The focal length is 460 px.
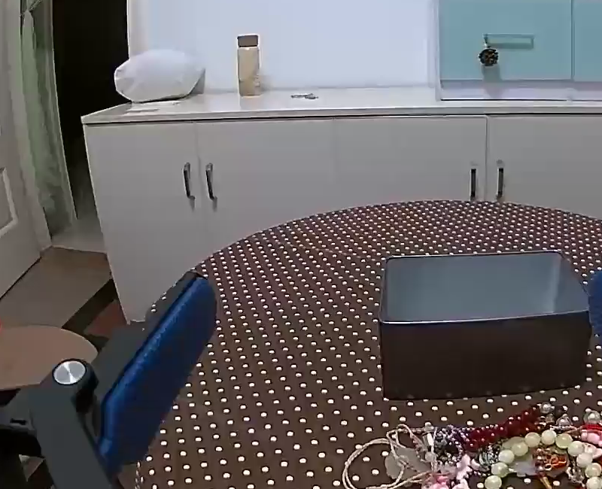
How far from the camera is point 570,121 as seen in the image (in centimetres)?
98.0

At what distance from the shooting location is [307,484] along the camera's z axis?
0.817 ft

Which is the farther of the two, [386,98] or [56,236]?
[56,236]

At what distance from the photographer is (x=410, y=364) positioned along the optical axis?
0.955ft

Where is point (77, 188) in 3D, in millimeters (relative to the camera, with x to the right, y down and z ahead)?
(-1317, -252, 2486)

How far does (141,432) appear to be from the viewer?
8.5 centimetres

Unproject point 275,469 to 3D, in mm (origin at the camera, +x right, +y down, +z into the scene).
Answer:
(-22, 138, 261)

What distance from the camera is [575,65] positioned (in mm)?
1004

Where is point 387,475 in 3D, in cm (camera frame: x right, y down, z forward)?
(4.2, 13.8, 24.8)

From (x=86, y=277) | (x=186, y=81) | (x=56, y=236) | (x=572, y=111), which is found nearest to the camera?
(x=572, y=111)

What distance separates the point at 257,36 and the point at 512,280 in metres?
1.33

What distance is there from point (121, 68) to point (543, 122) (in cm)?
132.0

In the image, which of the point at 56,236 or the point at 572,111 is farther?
the point at 56,236

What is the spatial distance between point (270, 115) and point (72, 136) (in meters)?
1.77

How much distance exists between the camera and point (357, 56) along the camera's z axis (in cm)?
145.4

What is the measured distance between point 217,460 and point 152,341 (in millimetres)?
213

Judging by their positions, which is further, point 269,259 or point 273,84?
point 273,84

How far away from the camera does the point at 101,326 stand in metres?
1.64

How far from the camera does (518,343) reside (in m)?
0.27

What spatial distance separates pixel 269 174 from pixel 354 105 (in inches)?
11.14

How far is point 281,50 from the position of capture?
1.50m

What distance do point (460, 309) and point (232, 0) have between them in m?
1.51

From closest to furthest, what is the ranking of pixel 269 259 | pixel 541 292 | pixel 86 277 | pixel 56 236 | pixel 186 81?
pixel 541 292
pixel 269 259
pixel 186 81
pixel 86 277
pixel 56 236
